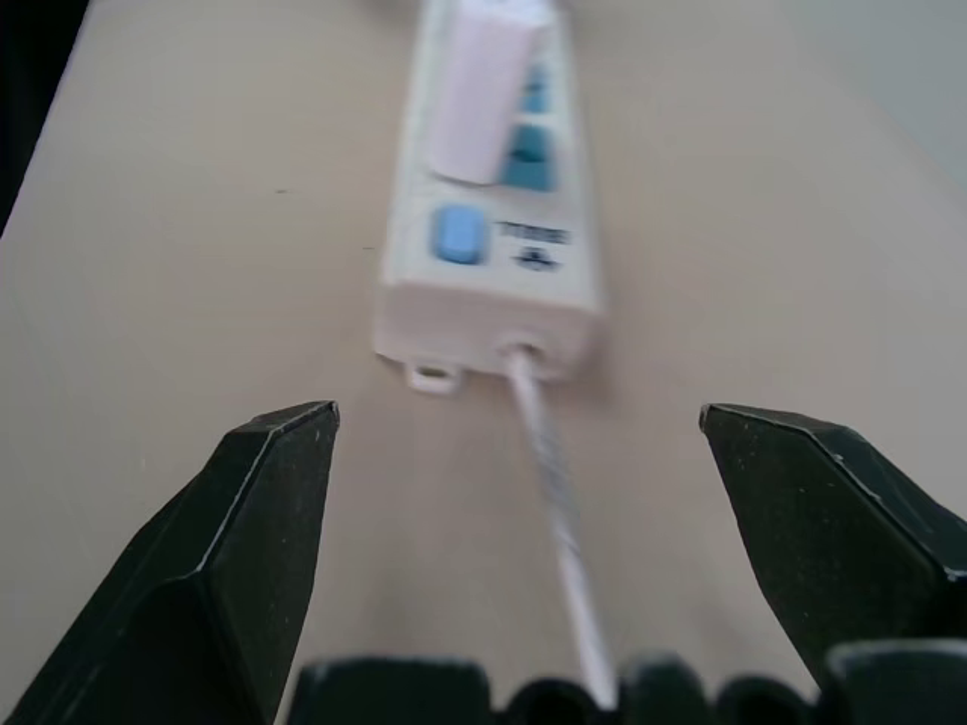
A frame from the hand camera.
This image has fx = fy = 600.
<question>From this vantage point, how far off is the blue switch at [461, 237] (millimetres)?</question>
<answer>158</answer>
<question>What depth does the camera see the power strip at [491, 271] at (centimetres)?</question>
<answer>15.8</answer>
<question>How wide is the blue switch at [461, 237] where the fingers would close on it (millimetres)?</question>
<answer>15</answer>
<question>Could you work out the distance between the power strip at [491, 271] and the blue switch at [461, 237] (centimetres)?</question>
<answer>1.2</answer>
